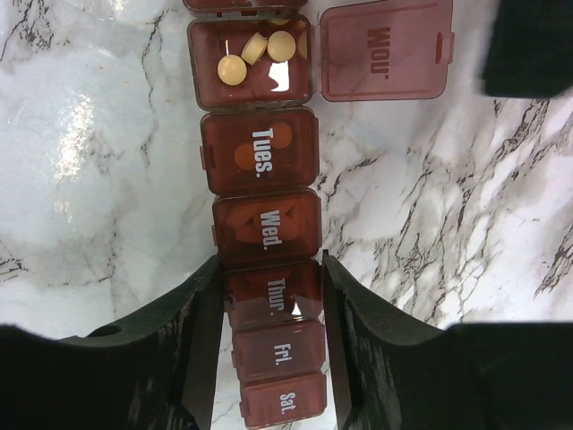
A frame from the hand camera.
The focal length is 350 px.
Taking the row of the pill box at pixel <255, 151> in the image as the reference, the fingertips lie below it.
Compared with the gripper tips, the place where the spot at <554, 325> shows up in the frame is lower.
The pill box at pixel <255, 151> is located 5.2 cm from the end effector's fingertips.
